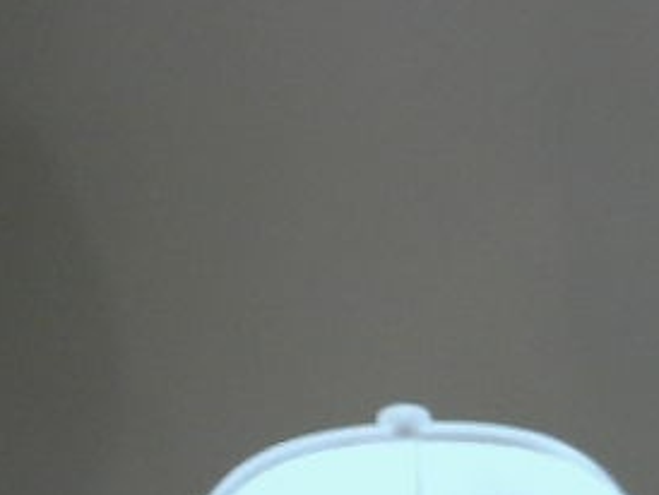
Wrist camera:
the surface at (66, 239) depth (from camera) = 9 inches
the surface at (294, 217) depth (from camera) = 10 inches
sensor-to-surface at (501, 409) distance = 10 inches
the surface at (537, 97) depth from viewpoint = 10 inches
